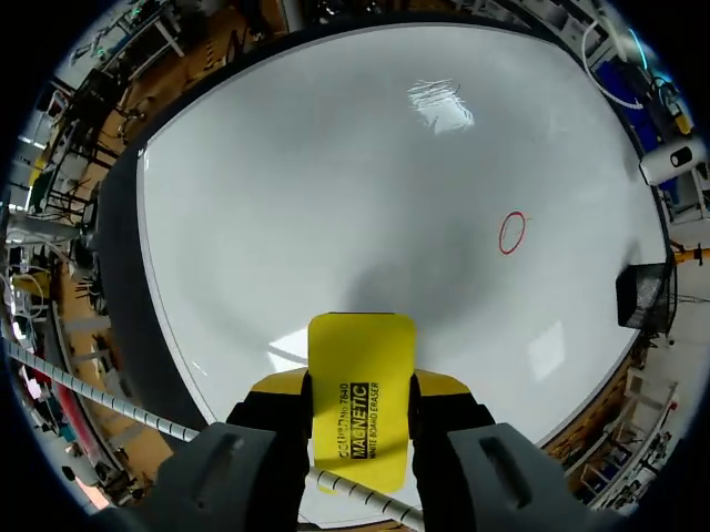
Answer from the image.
[request] how much further back is the spot at pixel [244, 104] compared to the yellow eraser at [361, 367]
Give it in mm.
[reply] 93
[request] What depth does the camera see the spot at pixel [525, 330] at? Give it in mm.
[reply] 168
[request] Depth check: which is nearer the camera, the spot at pixel [387, 448] or the spot at pixel [526, 176]?
[reply] spot at pixel [387, 448]
[request] What's the z-distance of the spot at pixel [371, 415] from the camera? Give it in mm.
[reply] 91
